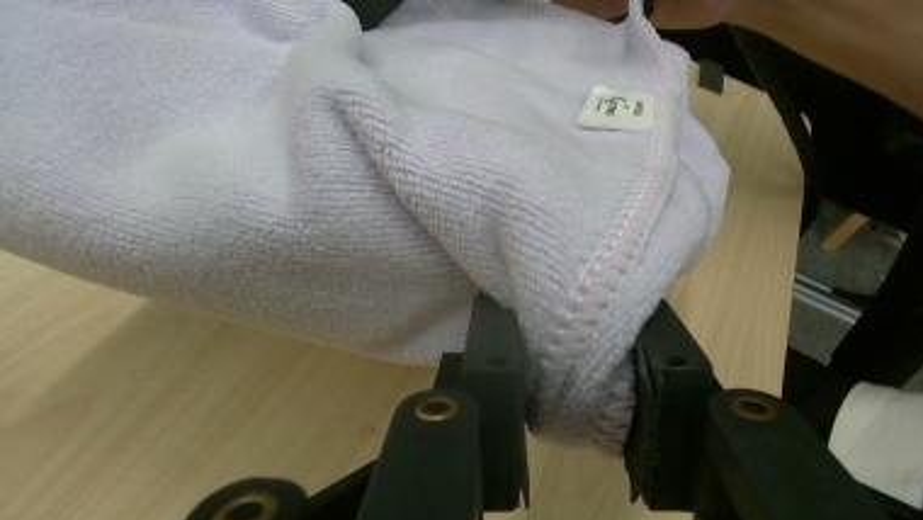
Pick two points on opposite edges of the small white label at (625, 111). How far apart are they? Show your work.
Physical size ~ 1.7 cm
Opposite edges: (584, 105), (653, 116)
Apparent size = sqrt((653 - 584)**2 + (116 - 105)**2) = 70 px
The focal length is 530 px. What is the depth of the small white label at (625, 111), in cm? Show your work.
Depth = focal length * physical size / apparent size = 530 * 1.7 / 70 = 12.9 cm
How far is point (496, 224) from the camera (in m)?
0.091
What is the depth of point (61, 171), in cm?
9.3
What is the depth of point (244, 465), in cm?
17.9
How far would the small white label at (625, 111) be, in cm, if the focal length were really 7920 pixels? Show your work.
Depth = focal length * physical size / apparent size = 7920 * 1.7 / 70 = 192.3 cm
